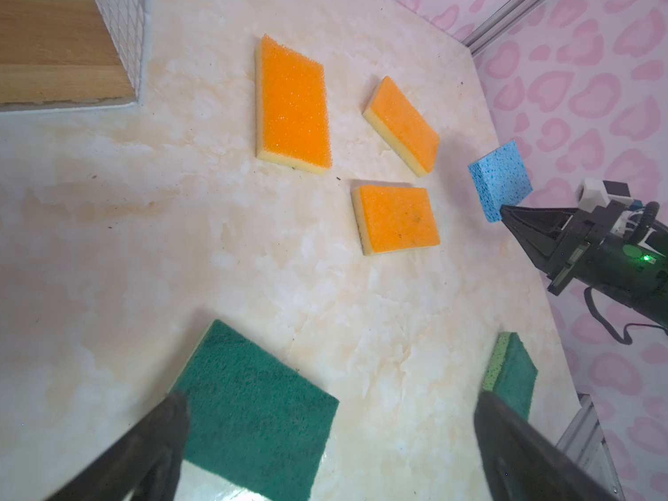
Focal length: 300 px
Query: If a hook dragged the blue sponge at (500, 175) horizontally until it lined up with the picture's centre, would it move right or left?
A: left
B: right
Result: A
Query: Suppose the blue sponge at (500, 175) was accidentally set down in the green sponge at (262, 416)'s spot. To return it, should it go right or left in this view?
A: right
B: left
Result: A
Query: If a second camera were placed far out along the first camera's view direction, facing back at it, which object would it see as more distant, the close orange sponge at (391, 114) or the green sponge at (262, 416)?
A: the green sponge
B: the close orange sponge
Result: A
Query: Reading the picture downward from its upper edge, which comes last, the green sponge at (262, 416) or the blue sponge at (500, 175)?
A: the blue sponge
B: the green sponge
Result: B
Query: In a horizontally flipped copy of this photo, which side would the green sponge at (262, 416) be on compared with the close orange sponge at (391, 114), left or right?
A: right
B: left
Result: A
